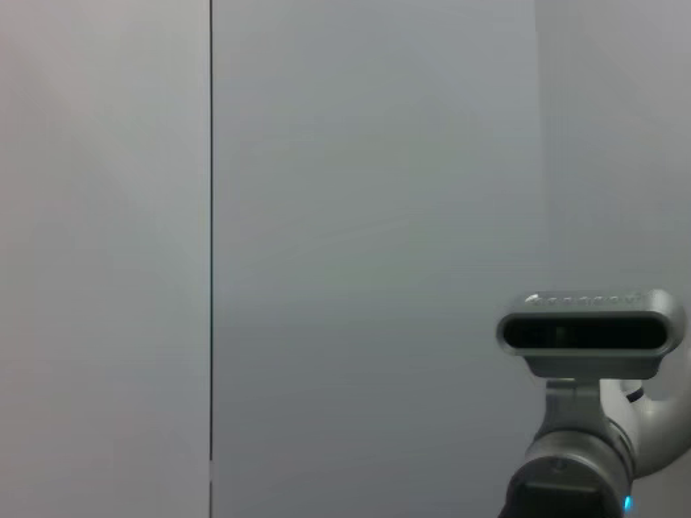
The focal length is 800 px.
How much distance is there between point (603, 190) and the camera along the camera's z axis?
155.2cm

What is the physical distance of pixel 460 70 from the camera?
95.0 cm

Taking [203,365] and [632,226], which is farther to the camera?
[632,226]

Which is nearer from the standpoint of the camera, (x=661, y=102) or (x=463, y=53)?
(x=463, y=53)

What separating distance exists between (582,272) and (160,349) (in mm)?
955

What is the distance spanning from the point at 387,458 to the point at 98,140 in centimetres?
46.1

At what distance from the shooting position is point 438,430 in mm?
897

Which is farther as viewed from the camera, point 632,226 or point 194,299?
point 632,226

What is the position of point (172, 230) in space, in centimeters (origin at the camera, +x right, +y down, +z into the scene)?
(-19.1, -3.2, 88.0)

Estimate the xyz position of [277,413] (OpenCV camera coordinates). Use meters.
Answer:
(-0.079, 0.180, 0.930)

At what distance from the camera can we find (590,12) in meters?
1.602

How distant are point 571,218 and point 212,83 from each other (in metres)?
0.827

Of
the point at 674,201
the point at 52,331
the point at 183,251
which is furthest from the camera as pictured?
the point at 674,201

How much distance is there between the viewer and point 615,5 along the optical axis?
159.3cm

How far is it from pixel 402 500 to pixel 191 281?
341mm

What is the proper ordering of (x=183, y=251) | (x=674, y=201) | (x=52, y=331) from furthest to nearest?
(x=674, y=201) → (x=183, y=251) → (x=52, y=331)

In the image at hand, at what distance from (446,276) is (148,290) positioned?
1.093 feet

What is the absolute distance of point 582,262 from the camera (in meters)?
1.543

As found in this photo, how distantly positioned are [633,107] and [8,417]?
51.41 inches

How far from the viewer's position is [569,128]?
158.1 centimetres

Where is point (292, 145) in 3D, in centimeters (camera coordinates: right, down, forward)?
(-6.5, -13.8, 97.4)

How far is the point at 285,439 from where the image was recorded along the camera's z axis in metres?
0.923

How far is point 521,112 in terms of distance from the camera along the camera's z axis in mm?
931
